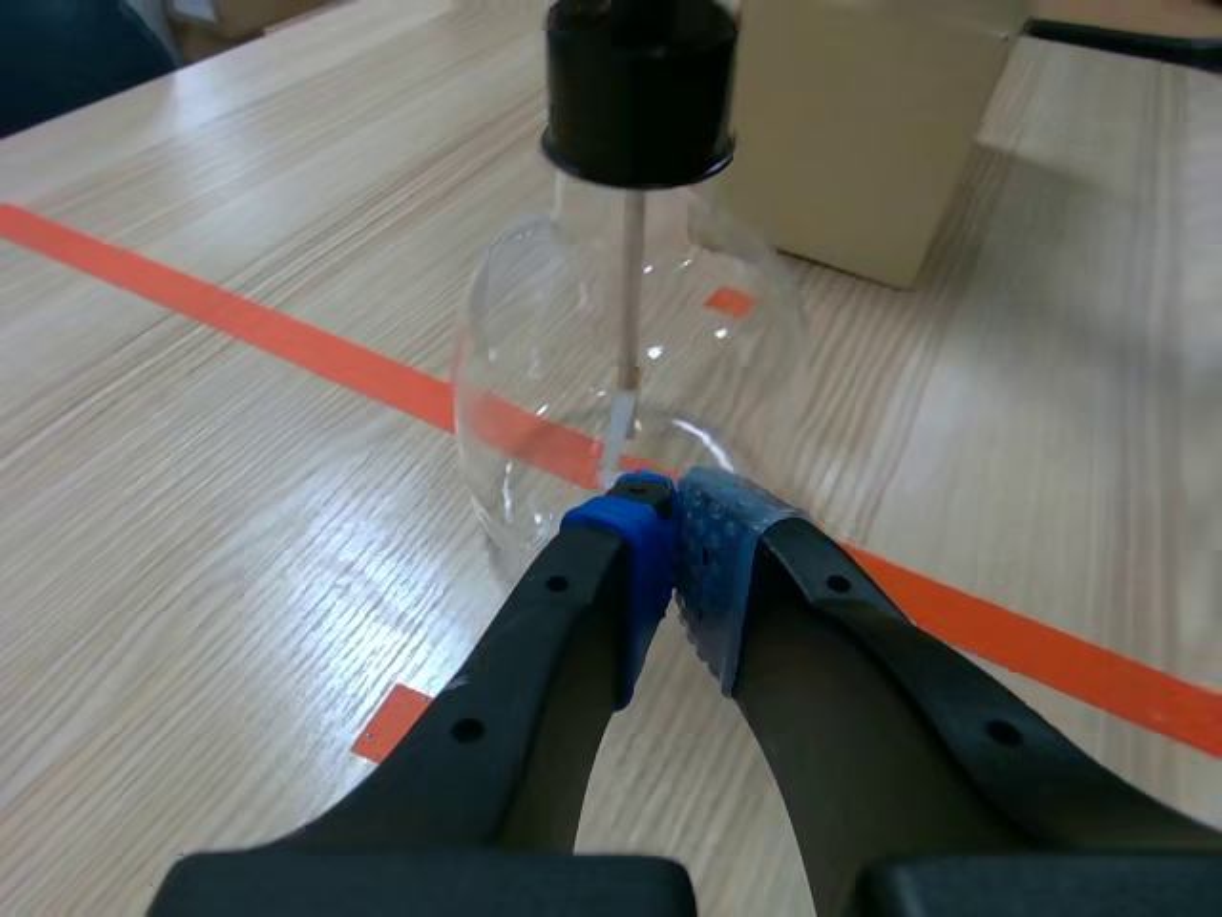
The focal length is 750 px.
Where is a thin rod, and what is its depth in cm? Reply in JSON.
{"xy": [627, 285], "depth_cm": 15.6}
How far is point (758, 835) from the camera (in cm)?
17.3
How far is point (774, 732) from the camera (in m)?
0.108
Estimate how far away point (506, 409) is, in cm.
18.3
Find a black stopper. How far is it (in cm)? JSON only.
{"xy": [638, 86], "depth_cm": 13.1}
